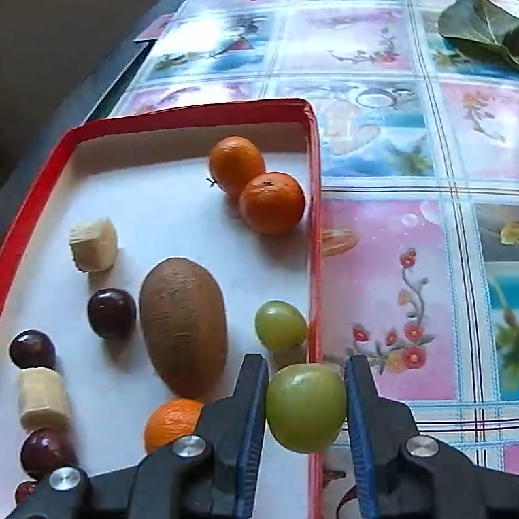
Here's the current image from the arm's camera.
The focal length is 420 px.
I'd like to know the width of the grape located at x=277, y=322. Report lengths in cm.
2.2 centimetres
As seen in the photo, which lies farther from the camera: the kiwi located at x=183, y=319 or the tray located at x=138, y=171?
the tray
Work out how far the grape located at x=277, y=322 is from the camera's viewpoint. Report lengths in cm.
18.4 centimetres
